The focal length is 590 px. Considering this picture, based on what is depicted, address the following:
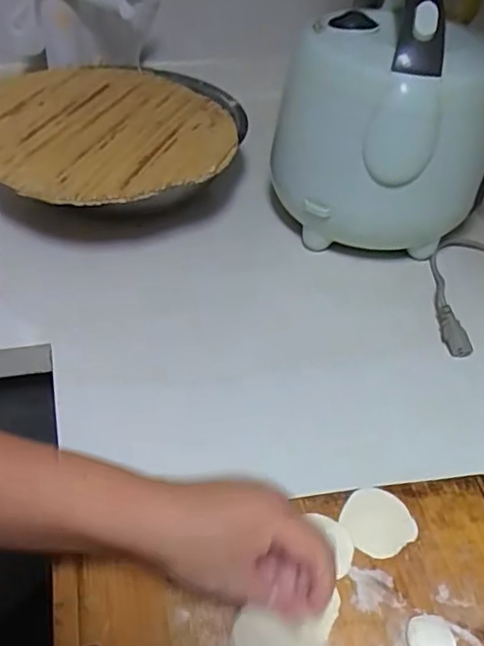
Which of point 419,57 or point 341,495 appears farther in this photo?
point 419,57

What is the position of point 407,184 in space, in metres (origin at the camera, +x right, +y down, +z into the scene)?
(0.175, -0.144, 0.655)

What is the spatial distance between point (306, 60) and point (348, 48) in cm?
5.3

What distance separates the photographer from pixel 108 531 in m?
0.311

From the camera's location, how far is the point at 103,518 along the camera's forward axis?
0.310 metres

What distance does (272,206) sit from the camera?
82.1 centimetres

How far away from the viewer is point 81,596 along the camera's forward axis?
37.7 centimetres

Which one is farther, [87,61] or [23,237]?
[87,61]

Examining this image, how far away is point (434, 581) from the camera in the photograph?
0.412 meters

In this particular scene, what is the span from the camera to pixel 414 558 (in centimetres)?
42.4

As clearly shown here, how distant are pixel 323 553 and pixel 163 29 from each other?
35.07 inches

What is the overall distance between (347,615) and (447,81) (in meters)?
0.498

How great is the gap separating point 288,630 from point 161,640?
83 millimetres

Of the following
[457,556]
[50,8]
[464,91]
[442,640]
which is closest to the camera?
[442,640]

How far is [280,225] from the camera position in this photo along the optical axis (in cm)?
79.8

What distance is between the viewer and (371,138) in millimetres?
641

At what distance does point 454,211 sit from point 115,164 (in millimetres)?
389

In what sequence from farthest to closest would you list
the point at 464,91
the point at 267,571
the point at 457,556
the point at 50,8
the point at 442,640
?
the point at 50,8, the point at 464,91, the point at 457,556, the point at 442,640, the point at 267,571

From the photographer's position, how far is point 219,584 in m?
0.312

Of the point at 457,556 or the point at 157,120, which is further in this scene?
the point at 157,120

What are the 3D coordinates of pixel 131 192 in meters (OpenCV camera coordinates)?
(-0.114, -0.132, 0.625)

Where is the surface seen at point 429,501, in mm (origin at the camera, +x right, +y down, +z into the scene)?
(149, 142, 463)

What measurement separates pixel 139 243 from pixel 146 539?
0.492 metres
